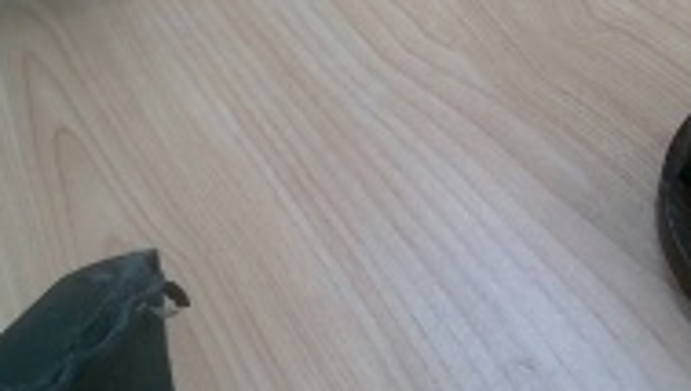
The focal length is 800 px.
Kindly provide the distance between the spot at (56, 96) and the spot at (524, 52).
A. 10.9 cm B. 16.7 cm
B
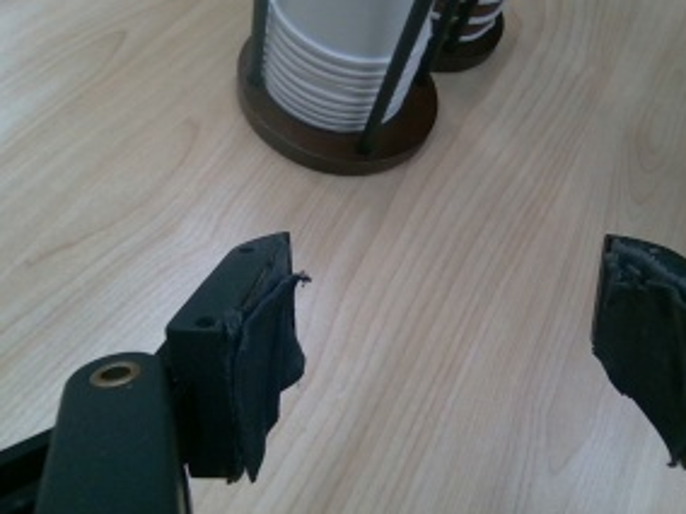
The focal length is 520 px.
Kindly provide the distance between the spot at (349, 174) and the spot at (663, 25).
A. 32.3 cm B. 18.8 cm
A
